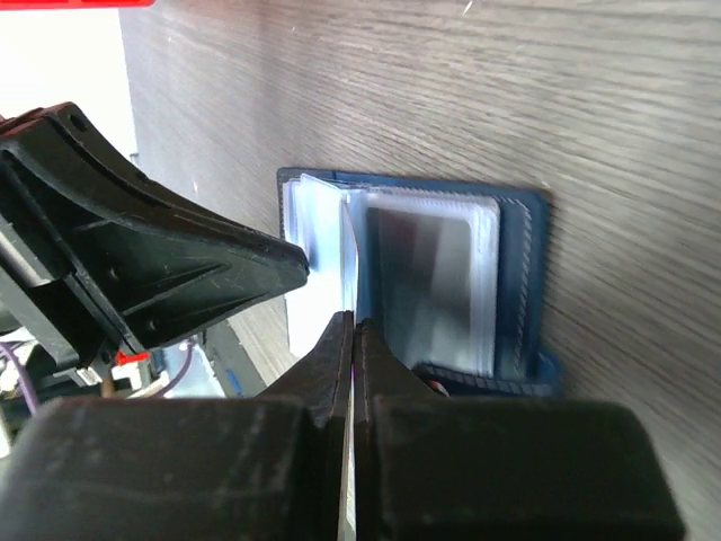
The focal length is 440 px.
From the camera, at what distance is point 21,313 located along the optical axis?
161 millimetres

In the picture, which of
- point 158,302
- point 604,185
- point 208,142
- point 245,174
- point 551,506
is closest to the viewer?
point 551,506

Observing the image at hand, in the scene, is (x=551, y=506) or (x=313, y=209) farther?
(x=313, y=209)

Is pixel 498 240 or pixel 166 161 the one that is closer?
pixel 498 240

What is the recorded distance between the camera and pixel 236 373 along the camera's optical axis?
0.41m

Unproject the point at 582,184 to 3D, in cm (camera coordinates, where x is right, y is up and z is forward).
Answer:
(5.1, 2.0, 10.1)

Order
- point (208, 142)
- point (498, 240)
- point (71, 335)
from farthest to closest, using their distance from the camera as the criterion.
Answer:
point (208, 142), point (71, 335), point (498, 240)

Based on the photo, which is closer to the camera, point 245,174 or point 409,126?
point 409,126

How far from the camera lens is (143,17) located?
0.44 metres

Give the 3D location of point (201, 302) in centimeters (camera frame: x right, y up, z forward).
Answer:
(-7.3, -1.5, 20.0)

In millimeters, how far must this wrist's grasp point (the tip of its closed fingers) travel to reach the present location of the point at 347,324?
19

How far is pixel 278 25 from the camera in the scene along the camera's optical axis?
208 mm

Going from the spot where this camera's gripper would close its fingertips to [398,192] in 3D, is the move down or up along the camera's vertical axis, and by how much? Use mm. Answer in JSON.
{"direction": "up", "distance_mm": 45}

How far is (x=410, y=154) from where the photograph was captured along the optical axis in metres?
0.15

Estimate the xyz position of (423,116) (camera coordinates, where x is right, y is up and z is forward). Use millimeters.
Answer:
(19, 49, 140)

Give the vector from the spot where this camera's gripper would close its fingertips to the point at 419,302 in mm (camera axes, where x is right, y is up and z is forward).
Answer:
(23, 7, 4)

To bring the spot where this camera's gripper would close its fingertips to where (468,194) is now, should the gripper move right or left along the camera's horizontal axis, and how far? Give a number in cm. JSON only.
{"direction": "right", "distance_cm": 3.3}

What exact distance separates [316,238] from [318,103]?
0.194 ft

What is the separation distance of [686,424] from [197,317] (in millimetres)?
181

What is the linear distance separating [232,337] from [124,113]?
481 mm

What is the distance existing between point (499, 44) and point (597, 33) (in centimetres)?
2.6

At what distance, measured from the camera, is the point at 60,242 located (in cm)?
15.8

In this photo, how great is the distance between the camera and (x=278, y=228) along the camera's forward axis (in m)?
0.26

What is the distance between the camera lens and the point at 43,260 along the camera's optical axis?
0.15 m

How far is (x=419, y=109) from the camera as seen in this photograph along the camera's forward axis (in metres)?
0.14

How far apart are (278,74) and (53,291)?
5.50 inches

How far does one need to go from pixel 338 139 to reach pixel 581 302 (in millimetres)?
118
